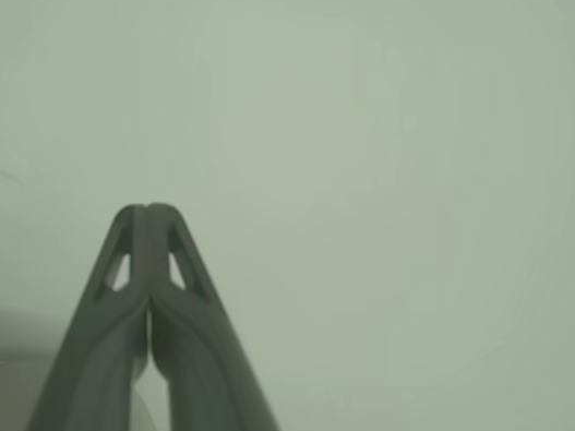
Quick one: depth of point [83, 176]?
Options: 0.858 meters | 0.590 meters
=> 0.590 meters
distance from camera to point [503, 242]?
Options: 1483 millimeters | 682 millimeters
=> 682 millimeters
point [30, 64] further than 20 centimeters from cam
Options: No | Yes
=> Yes
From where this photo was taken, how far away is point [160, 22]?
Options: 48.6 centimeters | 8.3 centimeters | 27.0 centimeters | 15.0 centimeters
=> 48.6 centimeters
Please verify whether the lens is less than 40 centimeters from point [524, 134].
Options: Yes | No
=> No
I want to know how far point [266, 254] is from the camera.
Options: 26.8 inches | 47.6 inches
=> 26.8 inches
